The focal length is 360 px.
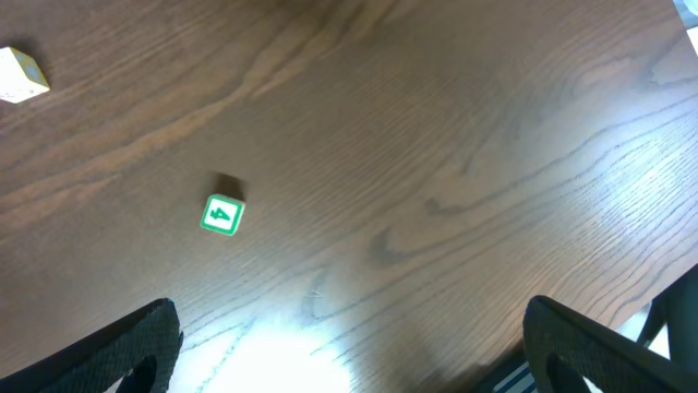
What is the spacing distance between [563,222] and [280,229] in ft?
1.06

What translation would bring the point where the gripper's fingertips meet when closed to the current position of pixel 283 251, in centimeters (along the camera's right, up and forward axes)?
(-6.2, -2.1, 25.6)

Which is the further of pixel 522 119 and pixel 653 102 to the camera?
pixel 653 102

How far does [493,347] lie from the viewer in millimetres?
398

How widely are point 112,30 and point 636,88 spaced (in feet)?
1.88

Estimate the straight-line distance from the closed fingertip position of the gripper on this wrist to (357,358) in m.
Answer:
0.30

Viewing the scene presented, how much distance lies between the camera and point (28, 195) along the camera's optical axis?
307mm

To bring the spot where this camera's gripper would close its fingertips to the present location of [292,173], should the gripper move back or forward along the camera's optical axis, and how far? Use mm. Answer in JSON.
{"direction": "forward", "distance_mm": 255}

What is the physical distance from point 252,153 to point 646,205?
47.2 cm

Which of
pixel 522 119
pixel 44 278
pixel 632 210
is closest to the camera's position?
pixel 44 278

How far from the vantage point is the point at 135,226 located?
324 millimetres

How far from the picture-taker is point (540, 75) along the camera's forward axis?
1.309 ft

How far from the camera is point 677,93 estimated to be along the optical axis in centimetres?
43.6

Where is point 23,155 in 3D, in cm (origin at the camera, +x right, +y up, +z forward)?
(-28.1, 3.4, 30.6)

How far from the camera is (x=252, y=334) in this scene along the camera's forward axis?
0.35 metres

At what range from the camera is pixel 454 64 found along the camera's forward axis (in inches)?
14.91

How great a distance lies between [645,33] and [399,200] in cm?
37.0

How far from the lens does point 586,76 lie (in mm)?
411

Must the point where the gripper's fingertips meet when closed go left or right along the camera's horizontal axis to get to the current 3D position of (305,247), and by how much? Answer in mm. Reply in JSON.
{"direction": "left", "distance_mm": 40}

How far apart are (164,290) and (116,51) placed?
22.3 cm

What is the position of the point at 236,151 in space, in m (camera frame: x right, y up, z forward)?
(-0.105, 0.042, 0.339)

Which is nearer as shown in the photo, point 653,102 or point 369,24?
point 369,24

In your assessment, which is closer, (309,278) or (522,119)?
(309,278)

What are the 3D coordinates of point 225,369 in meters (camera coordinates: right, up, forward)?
(-0.118, -0.170, 0.343)

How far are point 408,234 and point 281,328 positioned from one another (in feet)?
0.53

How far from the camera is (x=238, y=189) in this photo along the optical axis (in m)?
0.34

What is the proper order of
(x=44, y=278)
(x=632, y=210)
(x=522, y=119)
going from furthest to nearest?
(x=632, y=210) > (x=522, y=119) > (x=44, y=278)
